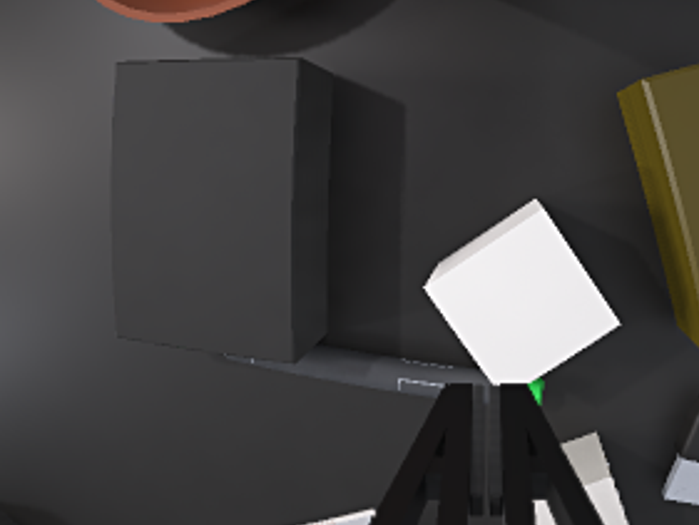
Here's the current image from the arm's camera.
The point at (x=70, y=456) lies at roughly 10 inches from the camera.
The depth of the block at (x=521, y=297) is 6 inches.
The distance between the lens and the point at (x=165, y=155) is 7 inches.
